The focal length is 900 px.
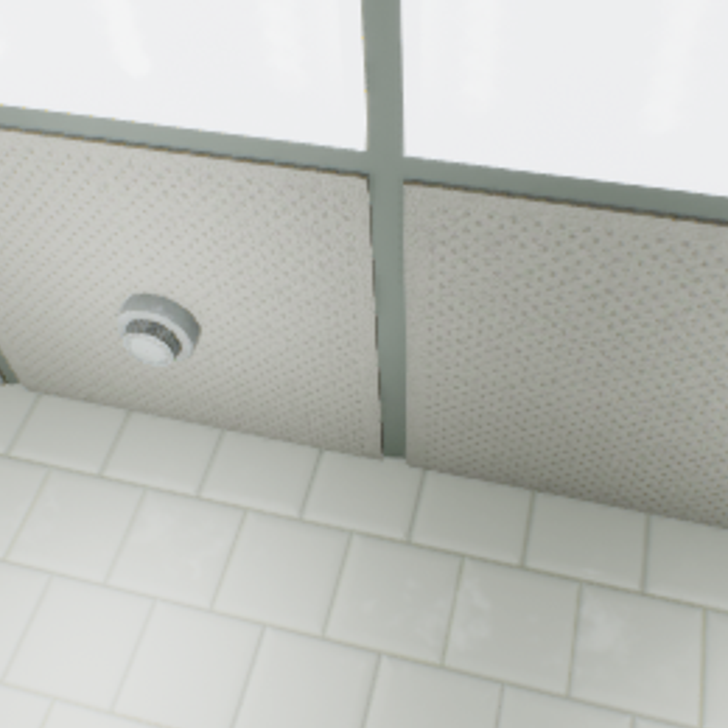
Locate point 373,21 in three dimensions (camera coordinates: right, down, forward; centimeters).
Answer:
(1, -46, 120)

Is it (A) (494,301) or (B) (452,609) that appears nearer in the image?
(A) (494,301)

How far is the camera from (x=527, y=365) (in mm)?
1687

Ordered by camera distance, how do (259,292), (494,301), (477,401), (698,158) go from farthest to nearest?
(477,401)
(259,292)
(494,301)
(698,158)

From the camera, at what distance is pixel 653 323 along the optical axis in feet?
4.96

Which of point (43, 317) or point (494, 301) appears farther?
point (43, 317)

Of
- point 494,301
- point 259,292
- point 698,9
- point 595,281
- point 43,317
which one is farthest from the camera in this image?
point 43,317

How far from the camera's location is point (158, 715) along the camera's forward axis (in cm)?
178

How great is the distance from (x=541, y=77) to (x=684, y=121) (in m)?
0.20

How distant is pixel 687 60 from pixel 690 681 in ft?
4.03

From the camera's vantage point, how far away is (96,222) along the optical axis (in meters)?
1.66

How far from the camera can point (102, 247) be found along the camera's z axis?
1.72 meters

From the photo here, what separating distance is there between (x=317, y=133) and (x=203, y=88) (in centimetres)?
18

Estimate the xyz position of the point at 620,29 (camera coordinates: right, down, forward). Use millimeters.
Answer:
(314, -412, 1111)

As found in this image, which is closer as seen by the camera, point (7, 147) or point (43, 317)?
point (7, 147)

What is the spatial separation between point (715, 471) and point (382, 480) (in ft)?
2.35

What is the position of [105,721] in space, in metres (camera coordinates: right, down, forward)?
(-0.52, 0.71, 1.78)

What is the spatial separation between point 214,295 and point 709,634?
1212 mm

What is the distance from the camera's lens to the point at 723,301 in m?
1.43

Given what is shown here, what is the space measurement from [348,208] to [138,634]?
1.03 meters

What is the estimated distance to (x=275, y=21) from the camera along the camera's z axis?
122cm

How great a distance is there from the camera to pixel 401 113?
1308 millimetres

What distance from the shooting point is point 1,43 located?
137 cm
